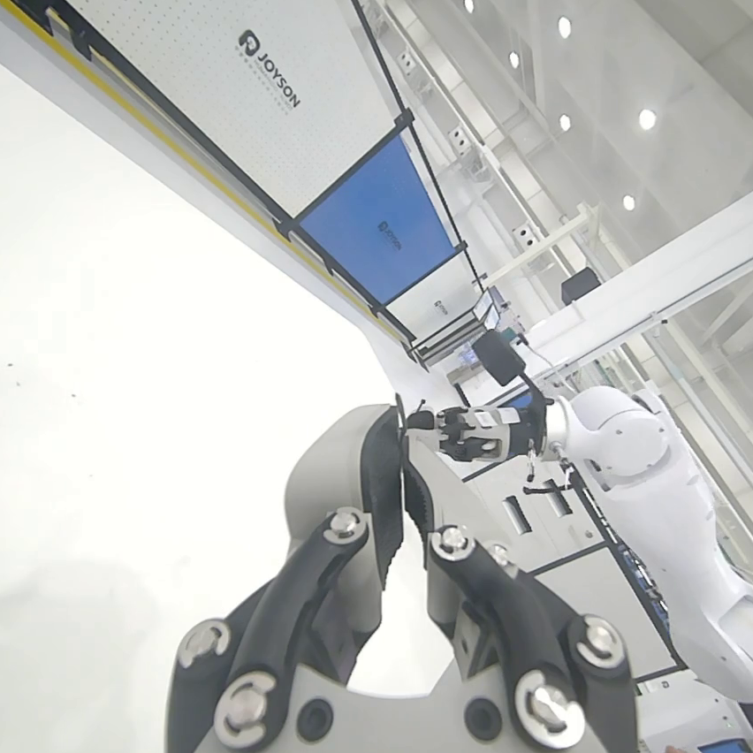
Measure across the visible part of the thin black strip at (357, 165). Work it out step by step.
Actual size ≈ 86.8 cm
Endpoints: (298, 223), (412, 112)
Apparent size = sqrt((412 - 298)^2 + (223 - 112)^2) = 159 px
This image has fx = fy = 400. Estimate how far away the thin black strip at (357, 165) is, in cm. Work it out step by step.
Distance = focal length * actual size / apparent size = 400 * 86.8 / 159 = 218.4 cm
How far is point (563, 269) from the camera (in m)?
4.893
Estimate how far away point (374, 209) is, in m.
2.568
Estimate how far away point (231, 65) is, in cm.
163.8
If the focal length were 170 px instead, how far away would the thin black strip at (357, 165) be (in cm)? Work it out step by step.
Distance = focal length * actual size / apparent size = 170 * 86.8 / 159 = 92.8 cm
